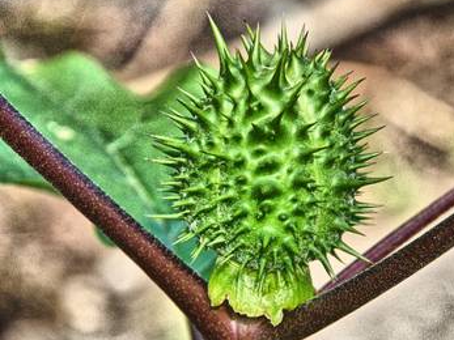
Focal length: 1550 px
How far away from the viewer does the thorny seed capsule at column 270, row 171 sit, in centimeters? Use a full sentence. Seen from the camera, the thorny seed capsule at column 270, row 171 lies at a depth of 26.9 centimeters.
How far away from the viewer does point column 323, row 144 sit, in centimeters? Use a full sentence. Seen from the camera, point column 323, row 144 lies at a depth of 27.2 centimeters.
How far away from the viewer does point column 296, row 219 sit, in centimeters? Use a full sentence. Seen from the camera, point column 296, row 219 lies at a depth of 26.6 centimeters.
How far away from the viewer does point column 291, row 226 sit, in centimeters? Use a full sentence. Seen from the camera, point column 291, row 226 lies at a depth of 26.5 centimeters.
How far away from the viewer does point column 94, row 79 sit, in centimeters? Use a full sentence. Seen from the camera, point column 94, row 79 lies at a depth of 36.9 centimeters.
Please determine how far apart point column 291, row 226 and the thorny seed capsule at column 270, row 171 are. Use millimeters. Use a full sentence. The Euclidean distance from point column 291, row 226 to the thorny seed capsule at column 270, row 171 measures 11 millimeters.
